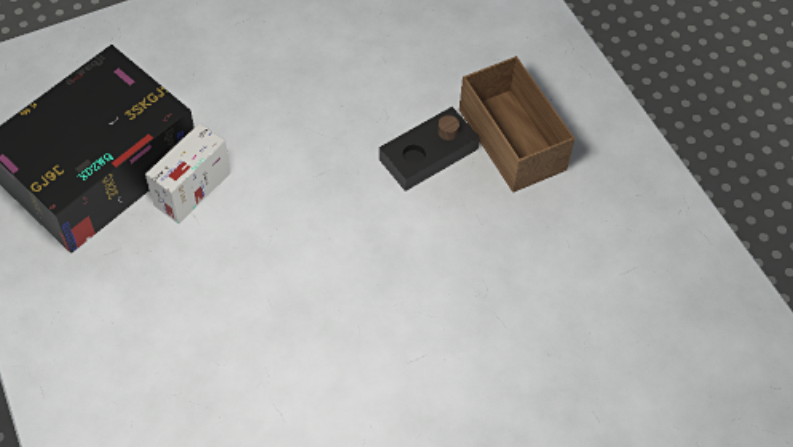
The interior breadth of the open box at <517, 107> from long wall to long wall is 56 millimeters.
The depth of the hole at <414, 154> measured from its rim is 9 millimeters.
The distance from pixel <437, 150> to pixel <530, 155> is 93 millimeters.
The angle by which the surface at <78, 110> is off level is 0 degrees.
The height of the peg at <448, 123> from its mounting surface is 13 millimeters.
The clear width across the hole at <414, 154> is 23 millimeters.
